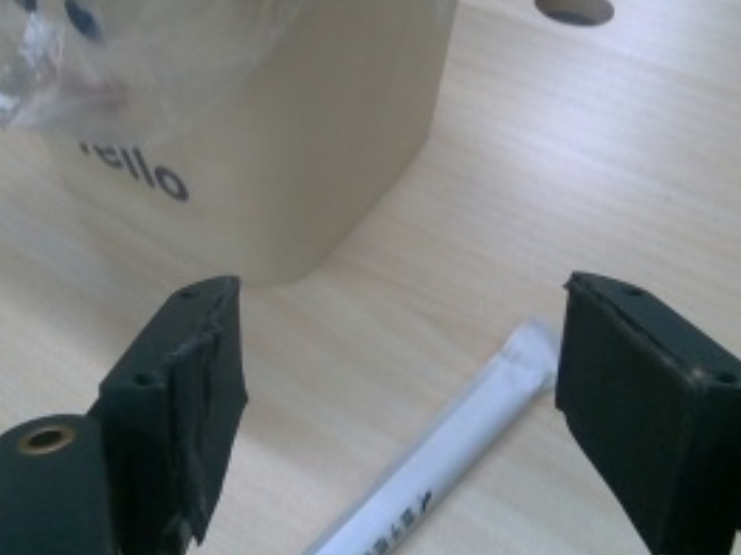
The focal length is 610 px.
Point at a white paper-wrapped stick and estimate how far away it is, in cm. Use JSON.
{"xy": [412, 491], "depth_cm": 18.9}
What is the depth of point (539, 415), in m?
0.217
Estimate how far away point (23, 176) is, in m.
0.284
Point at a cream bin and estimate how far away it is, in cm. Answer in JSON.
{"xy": [314, 116], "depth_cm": 19.0}
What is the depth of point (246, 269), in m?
0.239
